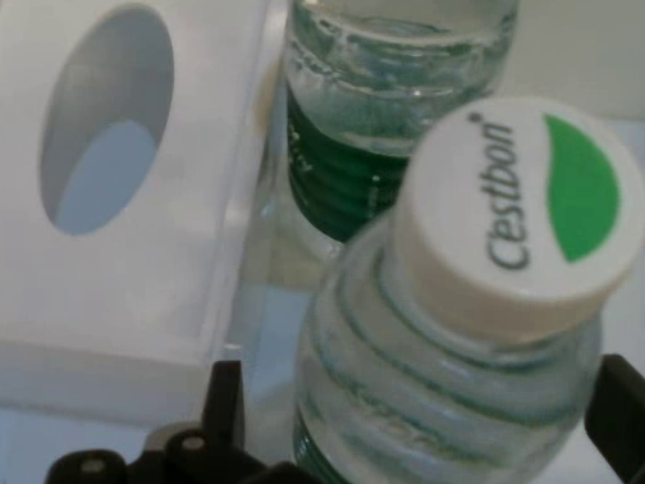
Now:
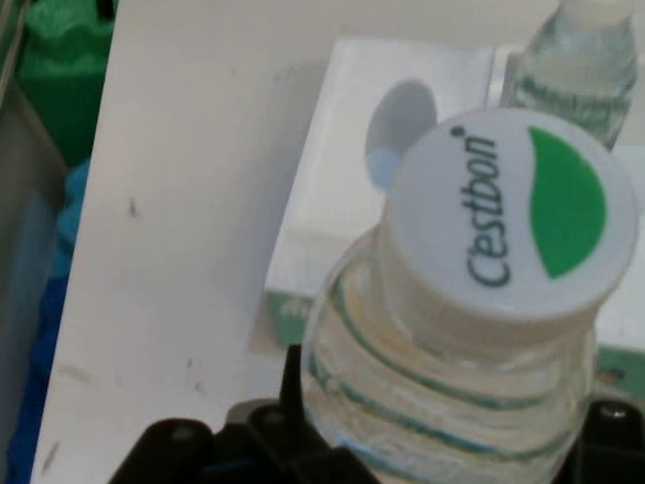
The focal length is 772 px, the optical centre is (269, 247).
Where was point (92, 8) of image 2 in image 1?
out of view
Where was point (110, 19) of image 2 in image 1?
out of view
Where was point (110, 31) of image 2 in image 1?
out of view
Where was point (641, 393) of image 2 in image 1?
out of view
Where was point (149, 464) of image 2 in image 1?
on the gripper
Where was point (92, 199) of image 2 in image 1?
out of view
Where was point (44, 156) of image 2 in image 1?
out of view
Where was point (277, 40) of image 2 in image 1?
out of view
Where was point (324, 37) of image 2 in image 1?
out of view
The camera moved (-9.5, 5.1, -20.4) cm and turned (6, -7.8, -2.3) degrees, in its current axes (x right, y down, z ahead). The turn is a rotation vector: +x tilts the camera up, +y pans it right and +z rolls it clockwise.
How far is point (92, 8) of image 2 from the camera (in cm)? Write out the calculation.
Same point in image 1: out of view, so can't triangulate
Depth by eye ≈ 77.2 cm
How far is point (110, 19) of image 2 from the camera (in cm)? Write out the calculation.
Same point in image 1: out of view, so can't triangulate
Depth by eye ≈ 76.2 cm
